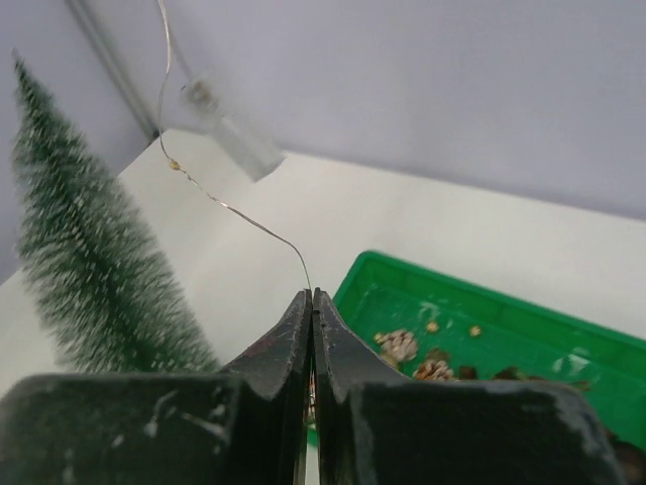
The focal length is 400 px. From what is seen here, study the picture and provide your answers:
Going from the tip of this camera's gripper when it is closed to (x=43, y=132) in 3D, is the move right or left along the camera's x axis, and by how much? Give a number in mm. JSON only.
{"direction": "left", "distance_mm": 185}

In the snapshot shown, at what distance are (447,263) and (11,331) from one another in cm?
68.5

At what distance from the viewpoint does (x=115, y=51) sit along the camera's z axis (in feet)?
2.653

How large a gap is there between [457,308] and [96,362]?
408 millimetres

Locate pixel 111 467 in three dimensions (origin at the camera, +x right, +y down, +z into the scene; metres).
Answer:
(-0.016, 0.017, 0.029)

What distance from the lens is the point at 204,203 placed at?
739 mm

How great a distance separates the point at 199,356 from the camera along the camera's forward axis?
38.4cm

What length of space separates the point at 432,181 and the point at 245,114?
390mm

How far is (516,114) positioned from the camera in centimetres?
54.5

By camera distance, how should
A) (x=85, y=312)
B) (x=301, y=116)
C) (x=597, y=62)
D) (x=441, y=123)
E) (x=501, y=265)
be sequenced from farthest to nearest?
(x=301, y=116) > (x=441, y=123) > (x=501, y=265) > (x=597, y=62) > (x=85, y=312)

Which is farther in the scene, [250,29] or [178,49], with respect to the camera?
[178,49]

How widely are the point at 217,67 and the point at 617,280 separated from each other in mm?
724

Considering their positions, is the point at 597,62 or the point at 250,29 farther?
the point at 250,29

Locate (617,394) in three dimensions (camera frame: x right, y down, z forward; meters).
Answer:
(0.324, 0.163, 0.430)

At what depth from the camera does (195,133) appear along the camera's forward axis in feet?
2.931

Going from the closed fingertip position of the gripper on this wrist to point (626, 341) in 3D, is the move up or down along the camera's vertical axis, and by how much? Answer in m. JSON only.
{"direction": "down", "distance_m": 0.079}

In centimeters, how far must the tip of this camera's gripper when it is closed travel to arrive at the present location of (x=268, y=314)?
43.2

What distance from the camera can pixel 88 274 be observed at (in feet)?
0.999

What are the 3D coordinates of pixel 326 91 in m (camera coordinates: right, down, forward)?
(0.006, -0.258, 0.660)

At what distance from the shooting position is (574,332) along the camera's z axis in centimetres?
43.4

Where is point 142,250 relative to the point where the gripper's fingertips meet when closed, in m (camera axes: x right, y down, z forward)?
(-0.139, -0.017, 0.162)

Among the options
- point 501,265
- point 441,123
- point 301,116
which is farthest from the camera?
point 301,116

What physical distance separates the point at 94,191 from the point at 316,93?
47.6cm

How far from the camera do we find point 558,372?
0.453 meters

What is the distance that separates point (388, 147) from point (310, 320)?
62.1 centimetres

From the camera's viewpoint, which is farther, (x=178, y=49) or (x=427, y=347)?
(x=178, y=49)

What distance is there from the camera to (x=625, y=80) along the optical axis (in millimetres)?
457
